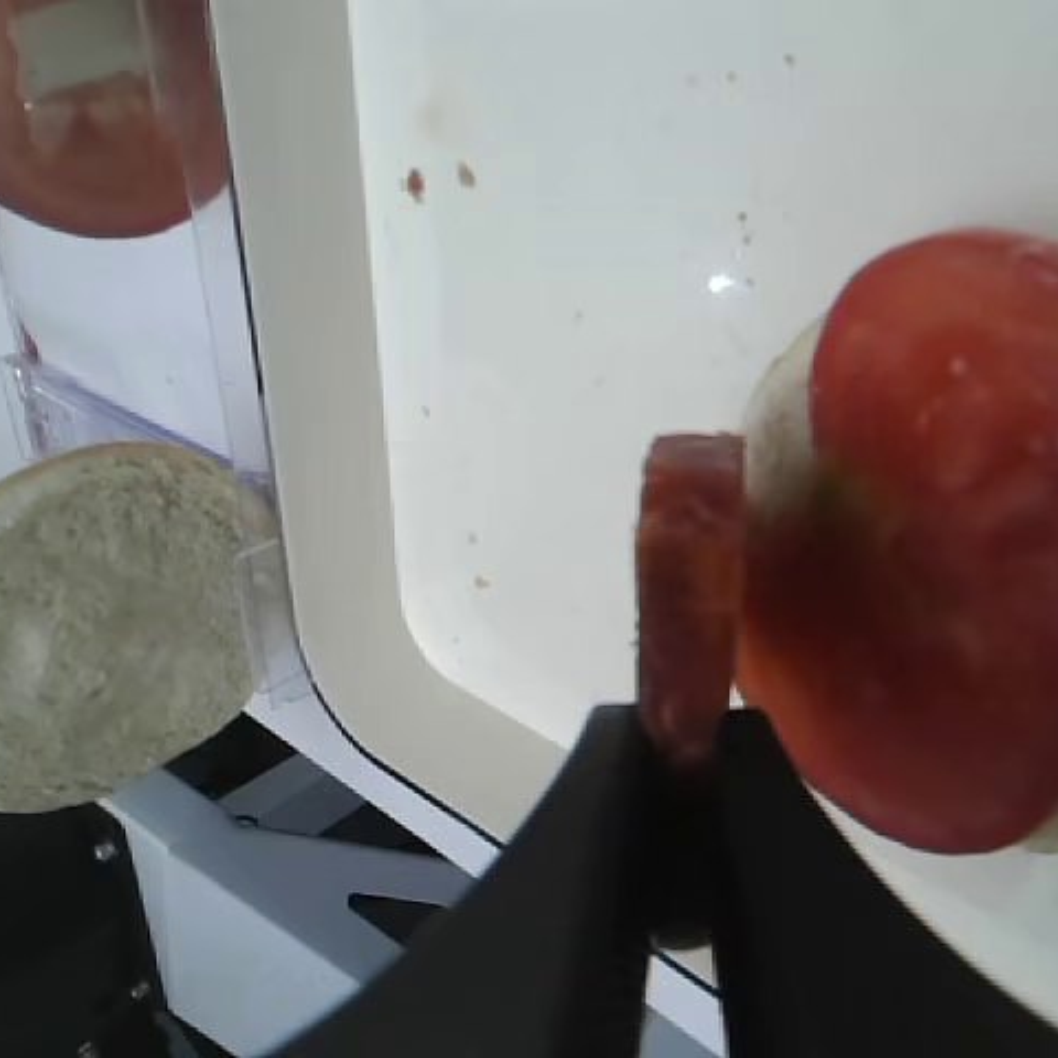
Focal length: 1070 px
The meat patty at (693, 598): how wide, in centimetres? about 1cm
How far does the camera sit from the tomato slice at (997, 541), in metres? about 0.13m
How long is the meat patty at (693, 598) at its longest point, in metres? about 0.04m
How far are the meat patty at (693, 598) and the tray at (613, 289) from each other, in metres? about 0.09m
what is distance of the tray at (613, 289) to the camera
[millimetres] about 190mm
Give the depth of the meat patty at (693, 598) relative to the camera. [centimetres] about 11cm
